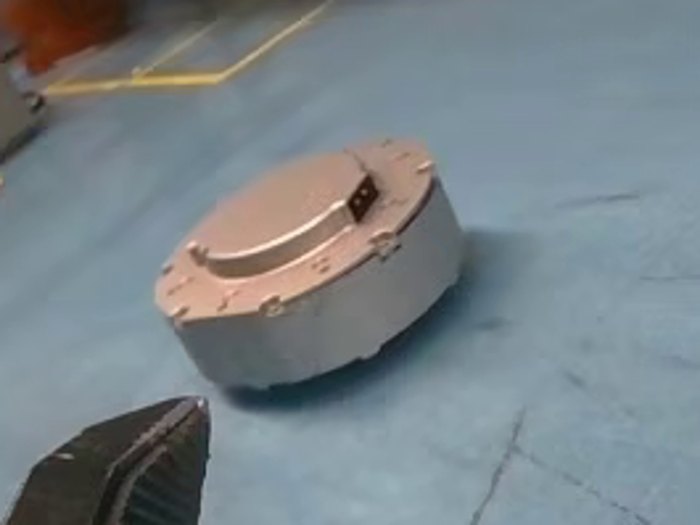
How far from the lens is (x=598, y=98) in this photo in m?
0.388

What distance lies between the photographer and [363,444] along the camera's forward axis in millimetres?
274

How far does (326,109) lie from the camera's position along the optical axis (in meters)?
0.515

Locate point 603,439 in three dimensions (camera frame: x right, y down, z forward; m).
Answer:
(0.058, 0.041, 0.237)

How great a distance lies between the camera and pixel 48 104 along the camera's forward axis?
0.831 m

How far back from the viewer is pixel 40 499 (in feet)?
0.257

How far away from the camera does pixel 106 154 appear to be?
2.126 ft

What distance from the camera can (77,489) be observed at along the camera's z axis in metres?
0.079

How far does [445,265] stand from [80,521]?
0.230 metres

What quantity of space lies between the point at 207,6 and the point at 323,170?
577 millimetres

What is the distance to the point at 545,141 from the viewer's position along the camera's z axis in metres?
0.377

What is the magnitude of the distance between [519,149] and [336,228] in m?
0.115

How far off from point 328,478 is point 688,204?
13.2cm

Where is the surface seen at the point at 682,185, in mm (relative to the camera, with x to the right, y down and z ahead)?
(100, -23, 313)

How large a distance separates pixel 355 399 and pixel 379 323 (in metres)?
0.024

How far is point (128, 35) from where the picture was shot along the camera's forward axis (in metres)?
0.894

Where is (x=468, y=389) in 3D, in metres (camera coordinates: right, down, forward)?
(0.031, 0.034, 0.274)
